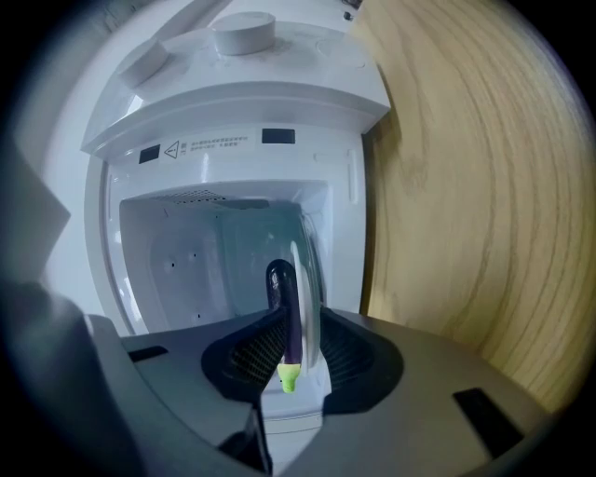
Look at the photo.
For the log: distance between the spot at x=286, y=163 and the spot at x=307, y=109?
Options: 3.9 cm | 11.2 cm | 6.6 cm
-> 3.9 cm
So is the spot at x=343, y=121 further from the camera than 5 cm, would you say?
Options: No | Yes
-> Yes
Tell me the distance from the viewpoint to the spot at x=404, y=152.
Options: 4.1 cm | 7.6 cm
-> 7.6 cm
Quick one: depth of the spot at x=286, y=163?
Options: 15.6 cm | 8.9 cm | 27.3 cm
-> 8.9 cm
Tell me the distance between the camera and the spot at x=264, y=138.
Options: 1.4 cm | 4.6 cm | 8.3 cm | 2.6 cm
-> 8.3 cm
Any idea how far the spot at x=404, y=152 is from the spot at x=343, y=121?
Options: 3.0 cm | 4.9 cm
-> 4.9 cm
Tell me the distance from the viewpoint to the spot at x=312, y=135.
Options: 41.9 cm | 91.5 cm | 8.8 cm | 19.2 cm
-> 8.8 cm
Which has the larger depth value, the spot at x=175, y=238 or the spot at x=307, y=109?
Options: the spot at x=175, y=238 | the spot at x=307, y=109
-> the spot at x=175, y=238
